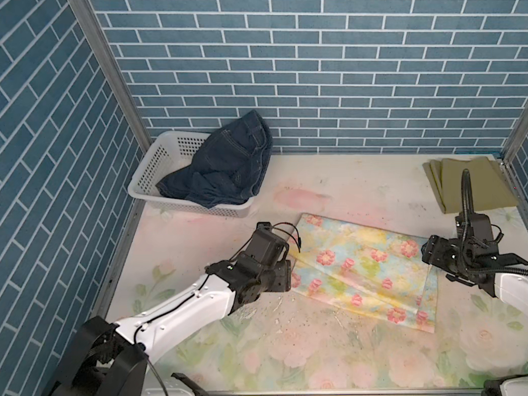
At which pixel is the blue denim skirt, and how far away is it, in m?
(232, 162), 1.165 m
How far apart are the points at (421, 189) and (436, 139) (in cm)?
19.5
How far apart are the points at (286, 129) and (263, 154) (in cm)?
18.3
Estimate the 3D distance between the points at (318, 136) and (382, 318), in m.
0.610
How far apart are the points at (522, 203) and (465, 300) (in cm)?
45.2
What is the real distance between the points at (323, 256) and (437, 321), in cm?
31.6
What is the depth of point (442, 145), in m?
1.264
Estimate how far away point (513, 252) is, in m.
0.678
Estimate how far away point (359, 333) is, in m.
0.871
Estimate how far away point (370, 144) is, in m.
1.259
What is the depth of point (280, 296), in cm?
92.4
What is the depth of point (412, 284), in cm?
94.5
